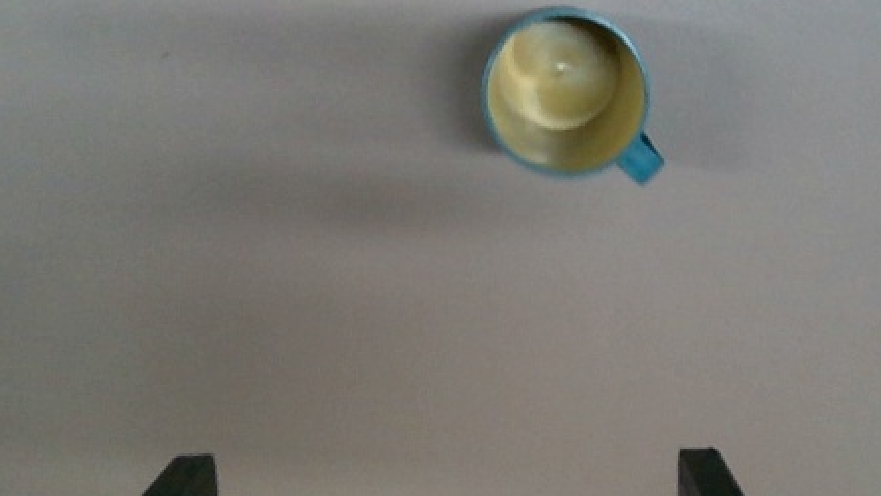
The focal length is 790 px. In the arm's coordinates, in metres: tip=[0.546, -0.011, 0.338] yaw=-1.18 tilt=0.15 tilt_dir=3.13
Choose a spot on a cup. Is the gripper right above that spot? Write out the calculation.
Cup: pixel (564, 88)
Spot straight below the gripper: (509, 151)
Error right in the picture ≈ 0.032 m
Error up in the picture ≈ 0.030 m
Picture right, in the arm's axes = (cos(yaw), sin(yaw)) = (cos(-1.18), sin(-1.18)) = (0.381, -0.925)
Picture up, in the arm's axes = (-sin(yaw), cos(yaw)) = (0.925, 0.381)
Move = error right * picture right + error up * picture up = 0.032 * (0.381, -0.925) + 0.030 * (0.925, 0.381) = (0.040, -0.018) m
Goal = tip + move = (0.546, -0.011) + (0.040, -0.018) = (0.586, -0.029) m
Length of the move = sqrt(0.040^2 + (-0.018)^2) = 0.044 m
Lined up (within 0.02 m)? 0.044 >= 0.02, so no
